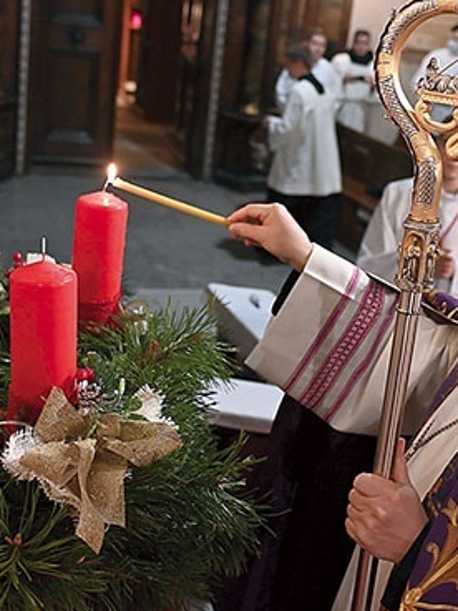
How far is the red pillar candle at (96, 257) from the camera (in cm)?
106.5
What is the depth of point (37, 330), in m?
0.886
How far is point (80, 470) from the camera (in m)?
0.844
